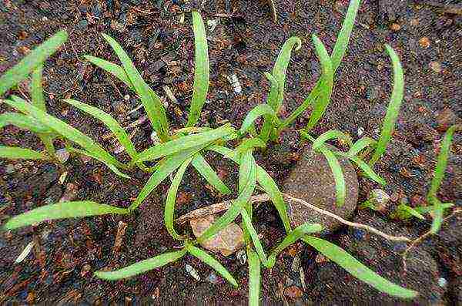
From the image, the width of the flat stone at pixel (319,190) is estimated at three centimetres.
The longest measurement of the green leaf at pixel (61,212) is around four centimetres.
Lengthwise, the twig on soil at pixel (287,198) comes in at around eight centimetres.
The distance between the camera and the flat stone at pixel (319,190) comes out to twenty-four centimetres.
